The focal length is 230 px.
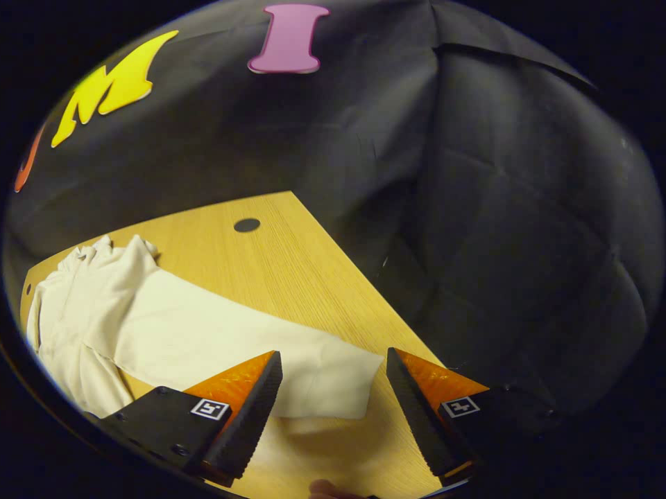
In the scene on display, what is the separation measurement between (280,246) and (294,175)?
11.60 inches

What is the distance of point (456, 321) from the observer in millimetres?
527

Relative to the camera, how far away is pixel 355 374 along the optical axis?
184mm

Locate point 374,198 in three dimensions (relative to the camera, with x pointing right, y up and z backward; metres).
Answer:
(0.131, 0.185, -0.682)

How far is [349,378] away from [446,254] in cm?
48.2

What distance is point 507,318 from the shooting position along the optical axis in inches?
15.80

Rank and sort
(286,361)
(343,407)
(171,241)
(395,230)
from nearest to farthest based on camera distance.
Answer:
(343,407) → (286,361) → (171,241) → (395,230)

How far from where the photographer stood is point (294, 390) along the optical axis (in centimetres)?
16.5

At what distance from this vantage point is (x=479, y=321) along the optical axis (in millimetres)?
470

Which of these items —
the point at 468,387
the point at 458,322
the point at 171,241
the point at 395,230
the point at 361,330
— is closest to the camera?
the point at 468,387

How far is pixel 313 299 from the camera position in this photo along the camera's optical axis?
0.267m

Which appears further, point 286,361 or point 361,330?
point 361,330

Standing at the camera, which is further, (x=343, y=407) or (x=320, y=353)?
(x=320, y=353)

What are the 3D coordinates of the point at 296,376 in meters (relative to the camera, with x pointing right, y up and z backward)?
(-0.035, -0.137, -0.178)

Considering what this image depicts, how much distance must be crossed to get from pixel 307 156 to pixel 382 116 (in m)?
0.256

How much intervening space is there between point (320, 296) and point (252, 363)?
0.533 ft

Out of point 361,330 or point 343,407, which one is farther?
point 361,330

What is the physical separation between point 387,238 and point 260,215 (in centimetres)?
51.1

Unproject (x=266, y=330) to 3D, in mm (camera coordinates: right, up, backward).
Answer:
(-74, -101, -222)

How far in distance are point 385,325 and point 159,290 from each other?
1.035 ft

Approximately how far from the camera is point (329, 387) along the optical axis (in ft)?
0.561

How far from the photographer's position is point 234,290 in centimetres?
26.6

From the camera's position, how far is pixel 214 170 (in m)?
0.450
